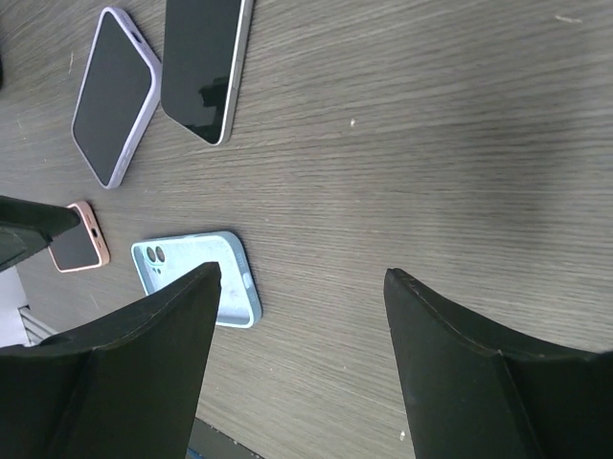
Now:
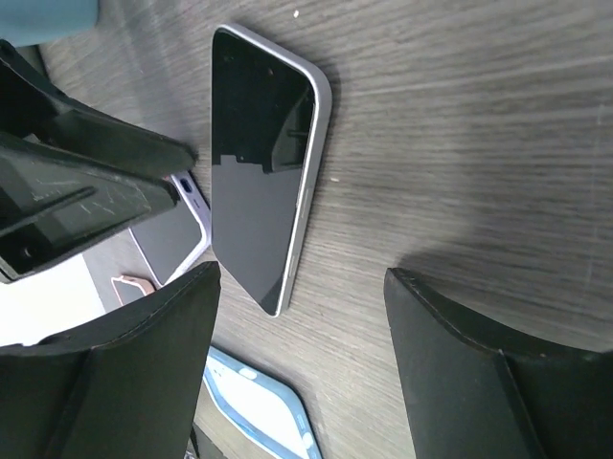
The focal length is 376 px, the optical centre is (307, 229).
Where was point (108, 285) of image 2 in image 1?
hidden
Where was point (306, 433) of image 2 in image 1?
[246, 273]
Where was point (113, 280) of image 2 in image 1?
hidden
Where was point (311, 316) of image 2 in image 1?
[251, 132]
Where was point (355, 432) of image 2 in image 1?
[290, 243]
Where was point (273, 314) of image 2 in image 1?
[216, 141]
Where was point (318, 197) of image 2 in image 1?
[257, 0]
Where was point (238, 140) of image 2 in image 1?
out of view
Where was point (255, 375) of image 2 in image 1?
[196, 236]
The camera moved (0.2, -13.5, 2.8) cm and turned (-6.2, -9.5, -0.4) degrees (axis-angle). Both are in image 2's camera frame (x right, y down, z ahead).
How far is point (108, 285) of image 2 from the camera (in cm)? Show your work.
Same point in image 1: hidden, so can't triangulate
Estimated depth ≈ 60.6 cm
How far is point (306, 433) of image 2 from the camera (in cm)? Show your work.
Same point in image 1: (246, 273)
Lens distortion: small
Corrected for the turn = (246, 273) rotated by (6.2, 9.5, 0.4) degrees = (309, 232)
Disparity in y = 232 - 433 = -201 px
Pixels from centre = 232 - 229 = 3 px
Depth = (focal length * move down - pixels from centre * move ahead) / disparity = (376 * (-13.5) - 3 * 2.8) / (-201) = (-5076 - 8.4) / (-201) = -5084.4 / (-201) = 25.3 cm
